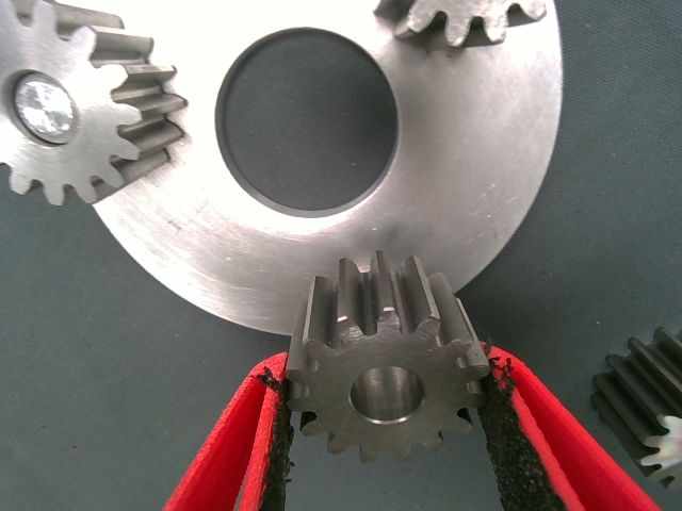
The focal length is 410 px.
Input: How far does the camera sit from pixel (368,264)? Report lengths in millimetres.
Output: 129mm
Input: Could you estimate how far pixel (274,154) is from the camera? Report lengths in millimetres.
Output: 121mm
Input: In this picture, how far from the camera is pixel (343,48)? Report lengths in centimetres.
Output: 10.8cm
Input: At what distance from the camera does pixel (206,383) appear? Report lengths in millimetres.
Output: 160mm
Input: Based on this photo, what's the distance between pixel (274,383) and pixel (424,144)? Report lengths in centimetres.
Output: 7.4cm
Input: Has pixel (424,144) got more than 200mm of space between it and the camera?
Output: no
